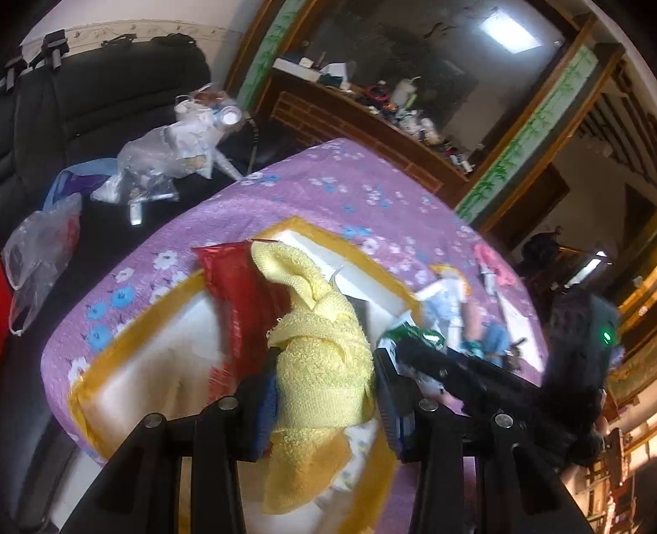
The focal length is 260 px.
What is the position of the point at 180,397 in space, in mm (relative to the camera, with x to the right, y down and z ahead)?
(-100, 86, 138)

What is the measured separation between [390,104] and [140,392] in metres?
1.444

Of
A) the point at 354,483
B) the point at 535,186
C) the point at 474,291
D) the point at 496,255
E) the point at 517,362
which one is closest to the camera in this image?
the point at 354,483

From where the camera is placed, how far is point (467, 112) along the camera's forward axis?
1.111 metres

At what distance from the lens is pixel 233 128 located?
3.049ft

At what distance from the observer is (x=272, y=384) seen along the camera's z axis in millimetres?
90

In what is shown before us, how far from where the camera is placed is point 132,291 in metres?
0.174

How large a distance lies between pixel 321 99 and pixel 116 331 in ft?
4.436

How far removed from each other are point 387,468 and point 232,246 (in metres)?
0.201

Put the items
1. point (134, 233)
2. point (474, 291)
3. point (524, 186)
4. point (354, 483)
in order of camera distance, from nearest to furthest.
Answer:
point (354, 483)
point (474, 291)
point (134, 233)
point (524, 186)

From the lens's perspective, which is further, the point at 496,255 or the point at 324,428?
the point at 496,255

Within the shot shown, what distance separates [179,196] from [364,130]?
918 millimetres

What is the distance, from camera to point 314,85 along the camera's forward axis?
1.103 meters

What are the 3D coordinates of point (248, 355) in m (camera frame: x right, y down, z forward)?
(-0.053, 0.058, 0.160)

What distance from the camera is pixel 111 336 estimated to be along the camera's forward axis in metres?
0.141

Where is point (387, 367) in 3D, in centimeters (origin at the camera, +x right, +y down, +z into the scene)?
(2.4, 4.0, 9.8)

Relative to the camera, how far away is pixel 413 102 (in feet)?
3.848

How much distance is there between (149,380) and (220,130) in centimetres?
102.4

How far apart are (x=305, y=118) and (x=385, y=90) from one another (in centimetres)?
47.0

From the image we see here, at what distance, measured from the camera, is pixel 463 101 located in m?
1.083

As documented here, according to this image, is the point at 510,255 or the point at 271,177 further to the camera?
the point at 510,255

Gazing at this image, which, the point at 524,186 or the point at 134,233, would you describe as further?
the point at 524,186

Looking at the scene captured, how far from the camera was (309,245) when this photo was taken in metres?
0.317
